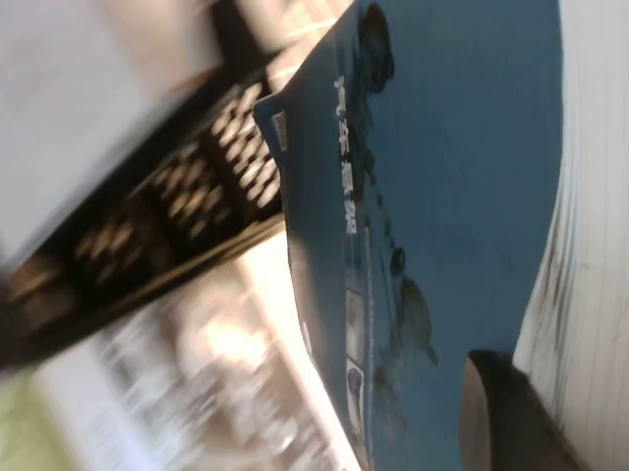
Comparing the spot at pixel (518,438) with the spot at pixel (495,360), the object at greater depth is the spot at pixel (495,360).
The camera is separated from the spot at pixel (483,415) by 3.4 inches.
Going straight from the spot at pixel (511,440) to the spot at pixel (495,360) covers 1.0 inches.
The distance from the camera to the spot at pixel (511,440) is 3.1 inches.
